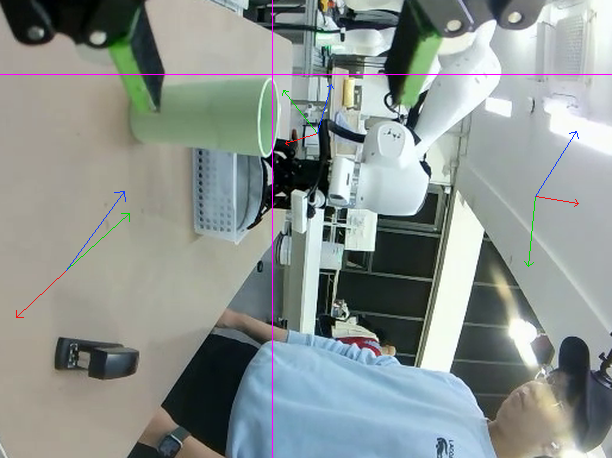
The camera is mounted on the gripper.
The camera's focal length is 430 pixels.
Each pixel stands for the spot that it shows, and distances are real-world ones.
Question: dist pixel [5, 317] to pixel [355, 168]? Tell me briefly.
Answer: Straight line: 0.592 m.

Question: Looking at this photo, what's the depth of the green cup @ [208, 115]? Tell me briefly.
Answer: 0.429 m, roughly.

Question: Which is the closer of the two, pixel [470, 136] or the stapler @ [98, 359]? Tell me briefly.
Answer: The closer one is the stapler @ [98, 359].

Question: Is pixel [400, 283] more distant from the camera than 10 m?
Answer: No.

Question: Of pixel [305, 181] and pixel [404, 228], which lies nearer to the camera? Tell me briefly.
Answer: The nearer one is pixel [305, 181].

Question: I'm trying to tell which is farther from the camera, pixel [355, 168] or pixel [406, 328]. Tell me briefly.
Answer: I think pixel [406, 328].

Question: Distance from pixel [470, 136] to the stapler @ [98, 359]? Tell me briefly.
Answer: 5.461 m or so.

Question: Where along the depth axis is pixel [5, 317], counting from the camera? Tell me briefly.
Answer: Depth: 0.288 m.

